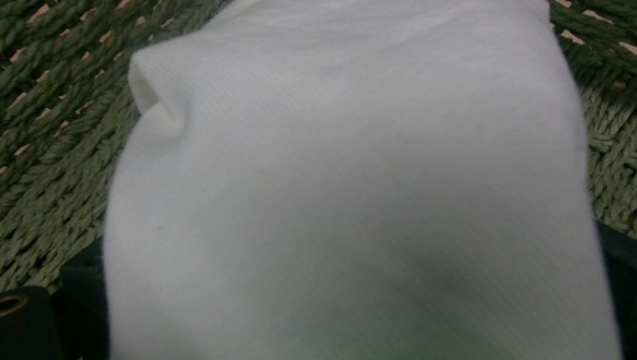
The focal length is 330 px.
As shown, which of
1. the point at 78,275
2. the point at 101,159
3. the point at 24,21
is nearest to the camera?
the point at 78,275

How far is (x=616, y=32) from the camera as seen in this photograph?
0.368 feet

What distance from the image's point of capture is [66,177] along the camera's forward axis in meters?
0.12

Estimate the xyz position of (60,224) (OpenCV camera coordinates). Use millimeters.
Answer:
(-93, 16, 117)

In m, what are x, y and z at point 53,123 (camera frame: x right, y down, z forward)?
(-0.098, -0.021, 0.120)

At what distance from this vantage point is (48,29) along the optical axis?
4.06 inches

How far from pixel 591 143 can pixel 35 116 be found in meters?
0.20

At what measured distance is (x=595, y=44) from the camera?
0.12 m

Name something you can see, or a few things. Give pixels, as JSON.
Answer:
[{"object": "crumpled white cloth", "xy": [353, 195]}]

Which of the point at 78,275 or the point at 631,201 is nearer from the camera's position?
the point at 78,275

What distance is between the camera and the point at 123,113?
130 millimetres

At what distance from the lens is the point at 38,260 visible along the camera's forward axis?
114 millimetres

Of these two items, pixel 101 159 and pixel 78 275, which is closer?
pixel 78 275

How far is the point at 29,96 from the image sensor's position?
0.11 meters

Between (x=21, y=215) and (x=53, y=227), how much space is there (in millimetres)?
15

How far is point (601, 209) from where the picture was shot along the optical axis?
0.11 m

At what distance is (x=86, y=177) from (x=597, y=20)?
19.2 centimetres

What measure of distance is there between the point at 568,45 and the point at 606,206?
6.1 centimetres
